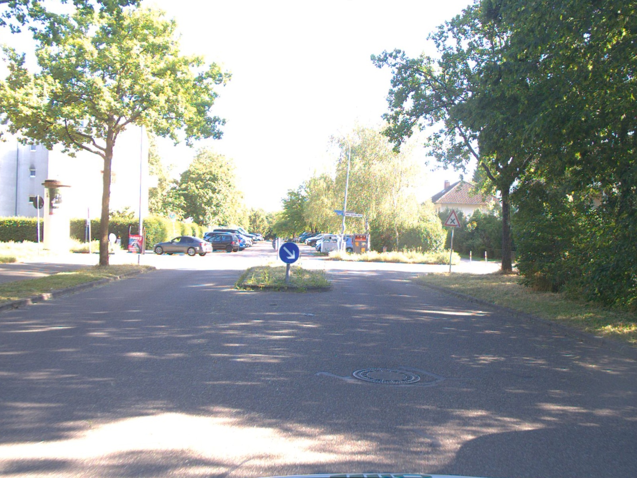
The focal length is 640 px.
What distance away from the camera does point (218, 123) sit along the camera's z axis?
2543 cm

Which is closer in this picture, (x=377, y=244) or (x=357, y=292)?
(x=357, y=292)

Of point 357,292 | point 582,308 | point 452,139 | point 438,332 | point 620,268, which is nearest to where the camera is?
point 438,332

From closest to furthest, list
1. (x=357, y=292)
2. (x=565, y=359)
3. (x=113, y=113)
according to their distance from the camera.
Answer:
(x=565, y=359)
(x=357, y=292)
(x=113, y=113)

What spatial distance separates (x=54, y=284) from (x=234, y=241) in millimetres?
36703

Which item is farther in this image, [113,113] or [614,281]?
[113,113]

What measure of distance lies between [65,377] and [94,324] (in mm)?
4364

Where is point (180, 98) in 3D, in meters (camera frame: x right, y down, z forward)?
(-4.84, -4.67, 22.71)

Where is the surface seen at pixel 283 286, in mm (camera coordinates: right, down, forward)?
(-964, 1237, 17799)

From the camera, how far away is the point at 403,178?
5121cm

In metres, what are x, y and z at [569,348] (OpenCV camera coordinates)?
(3.85, 1.59, 9.69)

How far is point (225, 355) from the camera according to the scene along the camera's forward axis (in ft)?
27.4

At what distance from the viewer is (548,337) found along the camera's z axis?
420 inches

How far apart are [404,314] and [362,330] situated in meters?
2.59

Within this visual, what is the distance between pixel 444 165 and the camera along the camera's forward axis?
28584 millimetres

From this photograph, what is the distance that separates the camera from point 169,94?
75.7ft

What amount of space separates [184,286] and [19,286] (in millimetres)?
4395

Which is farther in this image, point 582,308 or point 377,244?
point 377,244

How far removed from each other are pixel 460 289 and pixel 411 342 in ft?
33.5

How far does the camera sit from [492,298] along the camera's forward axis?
16.4 m

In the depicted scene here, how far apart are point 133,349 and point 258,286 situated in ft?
29.9

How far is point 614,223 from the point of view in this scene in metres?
12.7

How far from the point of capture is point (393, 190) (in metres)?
51.1
